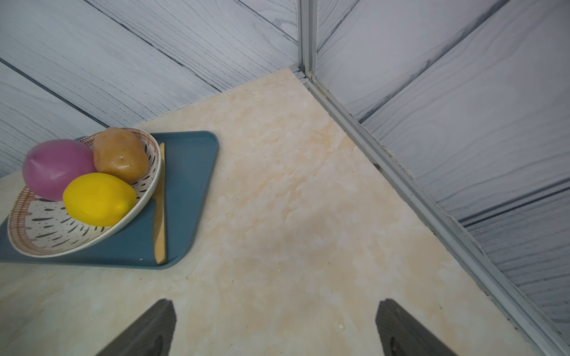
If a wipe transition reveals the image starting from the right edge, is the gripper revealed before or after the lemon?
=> Before.
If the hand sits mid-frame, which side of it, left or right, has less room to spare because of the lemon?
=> Left.
